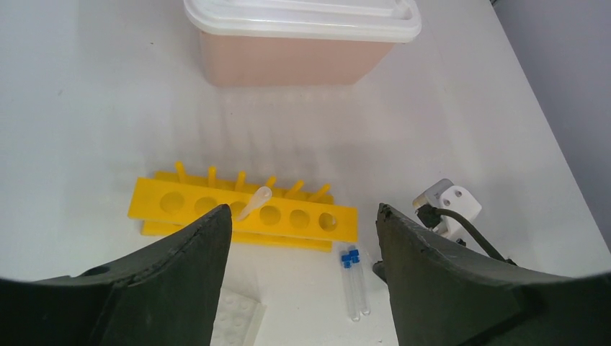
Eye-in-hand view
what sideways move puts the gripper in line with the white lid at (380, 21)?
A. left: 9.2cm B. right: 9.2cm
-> B.
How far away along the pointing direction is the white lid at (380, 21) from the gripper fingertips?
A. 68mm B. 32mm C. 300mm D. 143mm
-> C.
